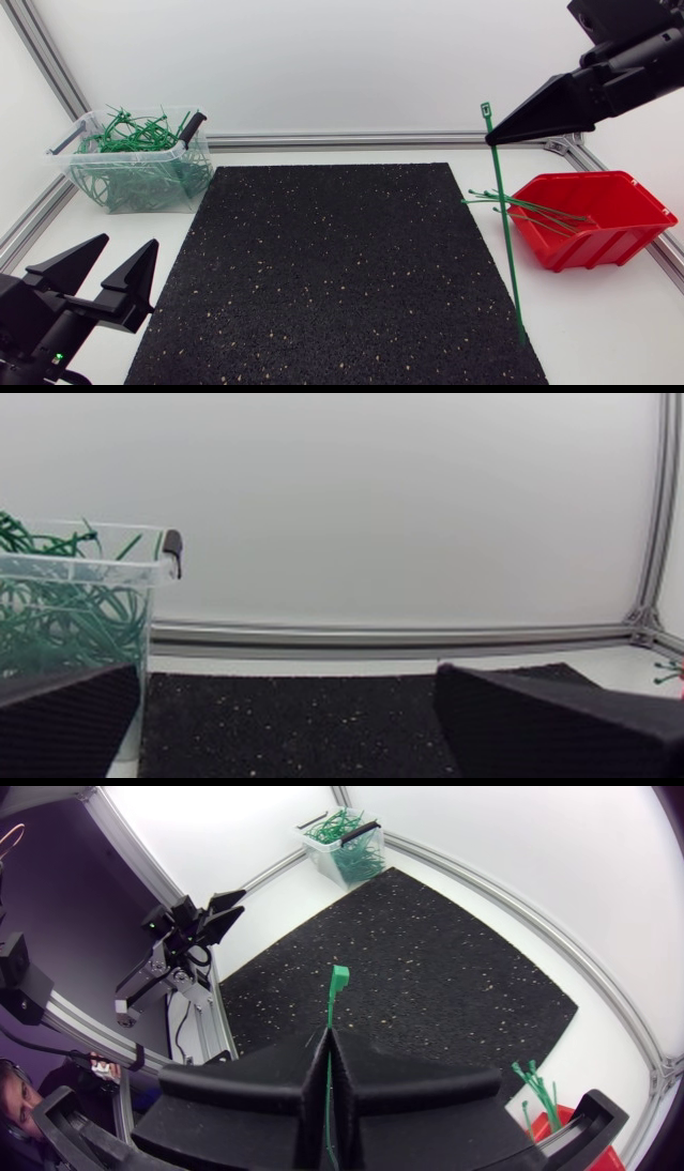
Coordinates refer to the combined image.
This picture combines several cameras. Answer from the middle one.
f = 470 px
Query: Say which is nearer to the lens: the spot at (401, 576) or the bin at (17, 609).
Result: the bin at (17, 609)
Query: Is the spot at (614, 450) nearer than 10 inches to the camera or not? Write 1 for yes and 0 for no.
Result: 0
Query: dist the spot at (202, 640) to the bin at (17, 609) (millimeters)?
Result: 316 millimeters
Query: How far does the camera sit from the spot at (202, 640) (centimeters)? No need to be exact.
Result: 59 centimeters
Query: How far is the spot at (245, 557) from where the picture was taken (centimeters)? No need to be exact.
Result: 62 centimeters
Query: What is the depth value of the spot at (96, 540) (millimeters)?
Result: 409 millimeters
